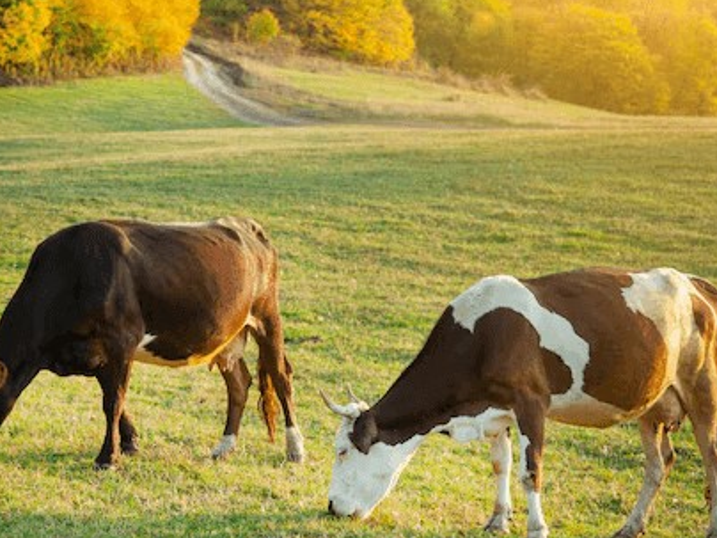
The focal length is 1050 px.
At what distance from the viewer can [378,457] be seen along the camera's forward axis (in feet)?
27.0

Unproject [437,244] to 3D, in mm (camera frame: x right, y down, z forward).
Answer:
(1752, -553, 23584)

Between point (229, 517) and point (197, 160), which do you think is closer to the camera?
point (229, 517)

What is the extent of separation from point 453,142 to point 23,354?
28392 millimetres

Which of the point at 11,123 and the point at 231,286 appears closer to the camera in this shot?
the point at 231,286

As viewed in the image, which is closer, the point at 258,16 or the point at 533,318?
the point at 533,318

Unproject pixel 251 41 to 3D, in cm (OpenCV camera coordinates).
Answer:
(-804, -1700, 7834)

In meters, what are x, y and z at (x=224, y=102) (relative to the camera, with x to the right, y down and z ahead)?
(-7.07, -8.81, 55.16)

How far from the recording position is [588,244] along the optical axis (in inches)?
941

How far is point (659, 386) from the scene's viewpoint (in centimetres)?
890

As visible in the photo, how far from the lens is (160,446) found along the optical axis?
413 inches

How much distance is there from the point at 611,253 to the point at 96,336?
16.0 m

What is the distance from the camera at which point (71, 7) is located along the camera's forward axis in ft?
179

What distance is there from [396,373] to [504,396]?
22.7 ft

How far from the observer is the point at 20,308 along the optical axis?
911 cm

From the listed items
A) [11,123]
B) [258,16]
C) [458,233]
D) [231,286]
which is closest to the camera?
[231,286]

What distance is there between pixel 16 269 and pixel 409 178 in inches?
542

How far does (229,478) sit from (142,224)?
264 centimetres

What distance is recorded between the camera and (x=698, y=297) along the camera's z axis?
9.45m

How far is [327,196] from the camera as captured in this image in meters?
27.4

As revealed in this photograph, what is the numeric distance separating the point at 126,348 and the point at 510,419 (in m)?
3.46

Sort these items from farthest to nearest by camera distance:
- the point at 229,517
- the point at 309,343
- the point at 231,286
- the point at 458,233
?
1. the point at 458,233
2. the point at 309,343
3. the point at 231,286
4. the point at 229,517

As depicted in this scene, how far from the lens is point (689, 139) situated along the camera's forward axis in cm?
3763
